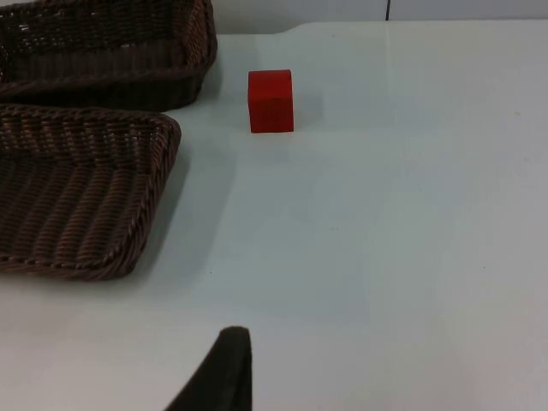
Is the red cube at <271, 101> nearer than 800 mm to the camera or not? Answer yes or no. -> Yes.
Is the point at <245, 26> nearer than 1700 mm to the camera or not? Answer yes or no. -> Yes.
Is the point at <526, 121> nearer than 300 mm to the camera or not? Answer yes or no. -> No.
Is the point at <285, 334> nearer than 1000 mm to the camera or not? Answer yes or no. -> Yes.
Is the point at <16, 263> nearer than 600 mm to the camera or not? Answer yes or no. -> Yes.
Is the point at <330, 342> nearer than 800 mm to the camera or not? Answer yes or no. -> Yes.
